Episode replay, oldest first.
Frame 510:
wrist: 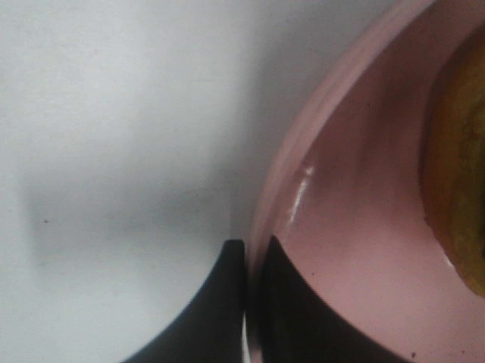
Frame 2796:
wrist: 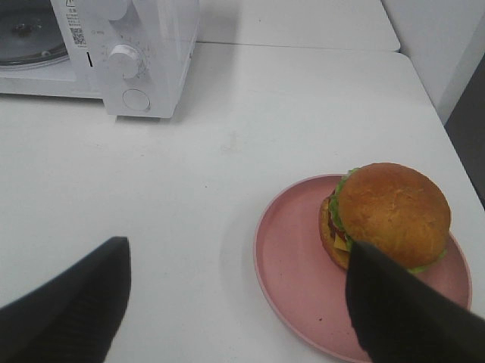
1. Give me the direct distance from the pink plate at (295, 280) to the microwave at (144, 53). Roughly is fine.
Approx. 312mm.
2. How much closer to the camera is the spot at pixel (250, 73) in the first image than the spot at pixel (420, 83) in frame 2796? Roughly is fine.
507mm.
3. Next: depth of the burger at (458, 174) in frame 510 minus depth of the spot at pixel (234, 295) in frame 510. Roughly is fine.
Approx. 30mm.
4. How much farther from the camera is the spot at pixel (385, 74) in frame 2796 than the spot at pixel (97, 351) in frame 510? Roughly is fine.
501mm.
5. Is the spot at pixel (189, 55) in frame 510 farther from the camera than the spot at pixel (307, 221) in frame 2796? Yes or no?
No.
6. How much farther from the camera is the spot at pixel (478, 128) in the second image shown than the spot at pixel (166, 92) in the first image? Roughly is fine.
435mm.
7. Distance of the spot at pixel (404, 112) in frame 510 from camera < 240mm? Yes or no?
Yes.
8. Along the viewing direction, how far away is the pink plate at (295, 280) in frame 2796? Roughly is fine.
Approx. 375mm.
